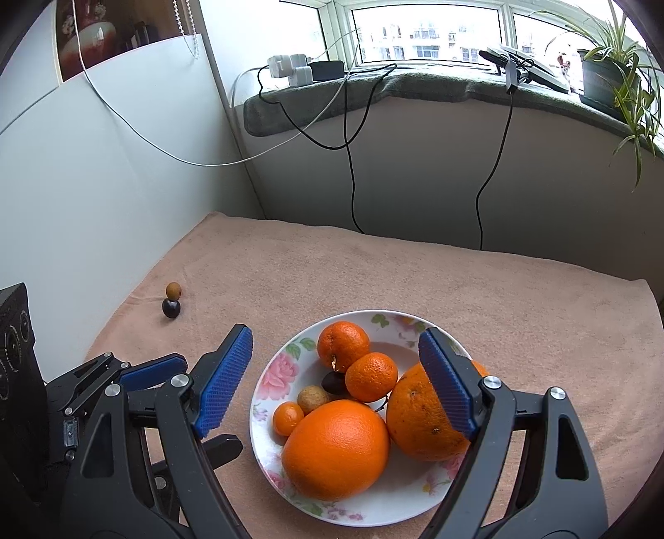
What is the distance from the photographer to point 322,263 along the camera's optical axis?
31.7 centimetres

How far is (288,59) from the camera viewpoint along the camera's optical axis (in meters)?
0.354

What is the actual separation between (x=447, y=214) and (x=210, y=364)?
1.372 feet

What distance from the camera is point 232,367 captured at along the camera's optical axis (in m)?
0.089

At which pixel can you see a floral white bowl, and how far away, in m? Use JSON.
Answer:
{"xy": [270, 375], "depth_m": 0.191}

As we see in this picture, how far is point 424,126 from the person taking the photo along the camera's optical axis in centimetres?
32.4

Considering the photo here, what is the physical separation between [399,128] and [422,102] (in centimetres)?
5.8

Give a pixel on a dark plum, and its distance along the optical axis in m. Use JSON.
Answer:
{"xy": [333, 384], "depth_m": 0.187}

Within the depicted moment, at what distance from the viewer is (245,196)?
0.568 meters

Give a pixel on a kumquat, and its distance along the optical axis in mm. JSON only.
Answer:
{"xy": [287, 418], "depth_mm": 155}

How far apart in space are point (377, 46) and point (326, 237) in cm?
102.7

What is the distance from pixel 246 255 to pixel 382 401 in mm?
272

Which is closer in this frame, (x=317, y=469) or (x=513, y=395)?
(x=513, y=395)

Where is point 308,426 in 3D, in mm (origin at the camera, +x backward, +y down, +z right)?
(-131, 100, -15)

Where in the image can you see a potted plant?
[610, 71]

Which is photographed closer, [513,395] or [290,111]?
[513,395]

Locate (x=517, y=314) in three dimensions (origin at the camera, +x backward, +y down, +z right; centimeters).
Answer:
(-20.9, 5.5, 18.8)

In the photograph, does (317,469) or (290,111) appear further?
(290,111)

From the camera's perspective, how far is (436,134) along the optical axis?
1.064 feet

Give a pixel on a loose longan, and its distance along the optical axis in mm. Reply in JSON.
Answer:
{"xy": [173, 290], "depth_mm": 318}

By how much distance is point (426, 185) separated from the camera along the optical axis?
0.385m

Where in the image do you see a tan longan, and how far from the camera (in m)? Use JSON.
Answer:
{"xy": [312, 399], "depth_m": 0.172}

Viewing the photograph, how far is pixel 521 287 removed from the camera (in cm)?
22.9
